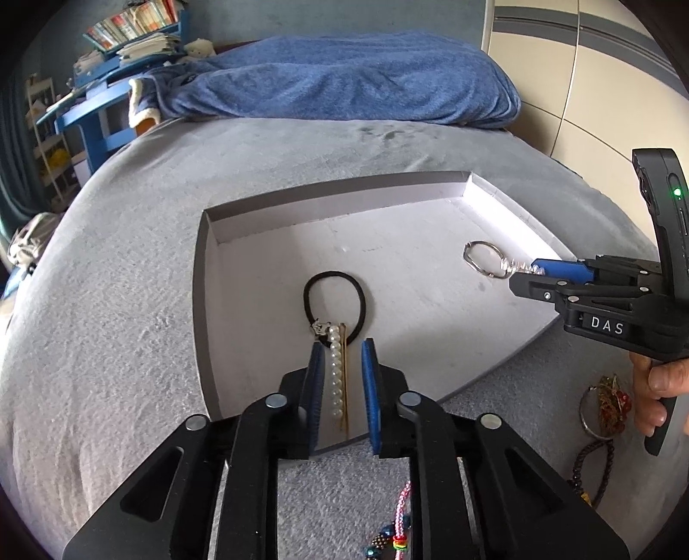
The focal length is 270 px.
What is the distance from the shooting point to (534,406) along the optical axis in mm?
123

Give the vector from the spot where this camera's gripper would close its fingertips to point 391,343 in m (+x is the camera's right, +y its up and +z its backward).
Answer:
(0.028, 0.000, -0.025)

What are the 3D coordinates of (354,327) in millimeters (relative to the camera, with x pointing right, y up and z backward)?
(6, -26, -163)

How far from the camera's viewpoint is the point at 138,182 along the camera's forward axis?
0.314 m

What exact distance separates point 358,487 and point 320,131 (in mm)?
577

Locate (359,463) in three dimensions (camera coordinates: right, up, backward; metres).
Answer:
(0.007, -0.086, -0.107)

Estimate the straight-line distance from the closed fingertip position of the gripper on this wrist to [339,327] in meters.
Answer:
0.026

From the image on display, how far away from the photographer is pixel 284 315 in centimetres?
16.6

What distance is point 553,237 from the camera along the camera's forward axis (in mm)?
197

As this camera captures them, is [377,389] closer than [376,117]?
Yes

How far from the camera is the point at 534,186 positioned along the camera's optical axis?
396 mm

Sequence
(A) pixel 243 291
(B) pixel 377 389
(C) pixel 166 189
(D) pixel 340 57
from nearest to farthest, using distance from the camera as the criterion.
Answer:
(B) pixel 377 389 → (A) pixel 243 291 → (C) pixel 166 189 → (D) pixel 340 57

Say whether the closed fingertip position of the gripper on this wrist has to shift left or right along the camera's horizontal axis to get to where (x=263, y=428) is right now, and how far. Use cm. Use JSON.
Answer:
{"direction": "left", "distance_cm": 2.2}

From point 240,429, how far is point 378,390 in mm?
44

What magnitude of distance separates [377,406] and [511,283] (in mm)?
155

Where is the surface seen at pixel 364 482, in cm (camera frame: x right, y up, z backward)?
(0.9, -9.3, -10.0)

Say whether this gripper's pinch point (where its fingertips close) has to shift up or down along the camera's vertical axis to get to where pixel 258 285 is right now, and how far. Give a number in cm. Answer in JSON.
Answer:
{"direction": "up", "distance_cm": 3.5}

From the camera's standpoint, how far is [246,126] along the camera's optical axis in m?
0.556

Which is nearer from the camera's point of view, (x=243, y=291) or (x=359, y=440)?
(x=359, y=440)

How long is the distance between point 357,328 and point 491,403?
0.095 meters

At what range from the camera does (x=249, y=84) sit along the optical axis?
614mm

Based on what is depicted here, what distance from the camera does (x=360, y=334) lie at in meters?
0.160

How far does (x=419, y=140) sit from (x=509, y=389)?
20.60 inches

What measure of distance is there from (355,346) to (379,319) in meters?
0.025

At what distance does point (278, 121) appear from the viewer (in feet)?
1.924

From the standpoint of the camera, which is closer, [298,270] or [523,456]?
[523,456]

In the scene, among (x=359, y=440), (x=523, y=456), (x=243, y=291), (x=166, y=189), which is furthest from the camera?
(x=166, y=189)
